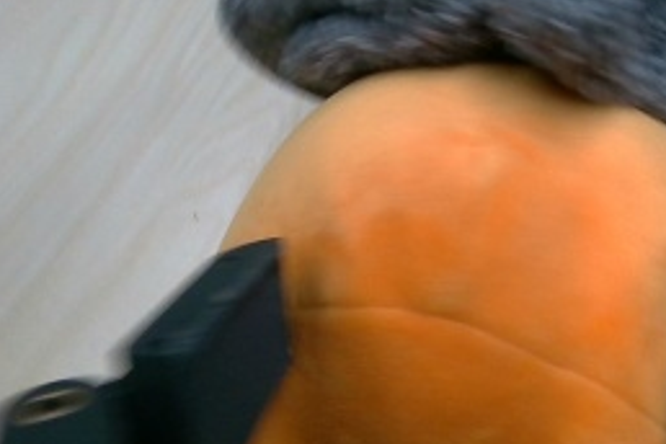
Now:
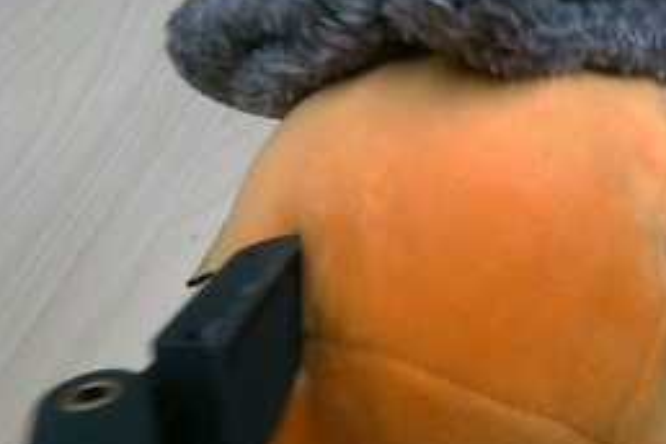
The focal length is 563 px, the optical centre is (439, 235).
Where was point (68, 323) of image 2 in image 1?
[62, 293]
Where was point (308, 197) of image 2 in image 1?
[366, 172]
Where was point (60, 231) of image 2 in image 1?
[55, 200]
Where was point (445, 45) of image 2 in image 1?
moved
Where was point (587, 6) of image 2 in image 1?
moved
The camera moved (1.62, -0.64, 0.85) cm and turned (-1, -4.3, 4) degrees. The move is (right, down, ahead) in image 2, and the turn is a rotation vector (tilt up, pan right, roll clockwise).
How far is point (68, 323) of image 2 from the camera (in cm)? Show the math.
In image 1: (62, 293)
Lens distortion: small
Without the rotation = (62, 293) rotated by (1, 4.3, -4) degrees = (125, 304)
Shift in x = 125 - 68 = 57 px
Pixels from centre = 125 - 439 = -314 px
Depth = (focal length × move right - pixels from centre × move ahead) / shift = (563 × 1.62 - (-314) × 0.85) / 57 = (912.06 - (-266.9)) / 57 = 1178.96 / 57 = 20.7 cm
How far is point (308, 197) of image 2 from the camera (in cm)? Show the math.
In image 1: (366, 172)
Lens distortion: small
Without the rotation = (366, 172) rotated by (1, 4.3, -4) degrees = (404, 166)
Shift in x = 404 - 308 = 96 px
Pixels from centre = 404 - 439 = -35 px
Depth = (focal length × move right - pixels from centre × move ahead) / shift = (563 × 1.62 - (-35) × 0.85) / 96 = (912.06 - (-29.75)) / 96 = 941.81 / 96 = 9.8 cm
